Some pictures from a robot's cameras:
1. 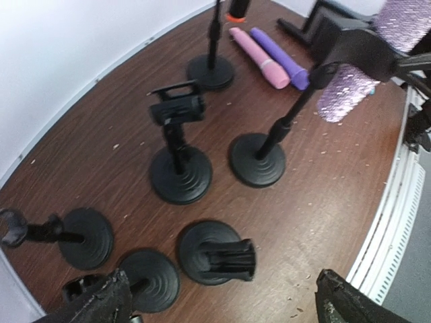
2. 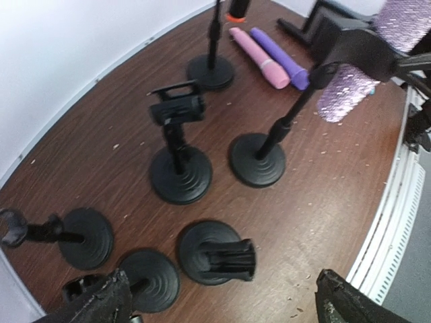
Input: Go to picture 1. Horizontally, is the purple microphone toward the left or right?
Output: right
